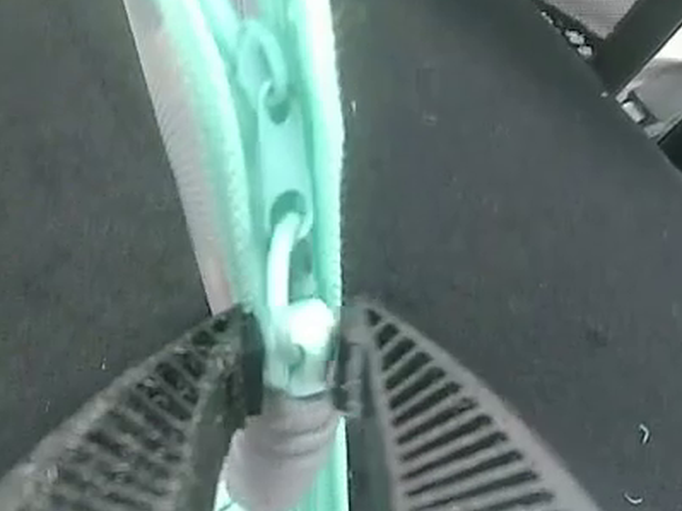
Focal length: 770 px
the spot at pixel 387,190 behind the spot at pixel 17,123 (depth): 5.7 cm
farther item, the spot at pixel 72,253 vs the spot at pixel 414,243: the spot at pixel 414,243
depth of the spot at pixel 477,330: 35.1 cm
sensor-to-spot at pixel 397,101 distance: 40.2 cm
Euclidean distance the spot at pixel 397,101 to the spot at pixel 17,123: 18.6 cm
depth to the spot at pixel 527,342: 35.9 cm
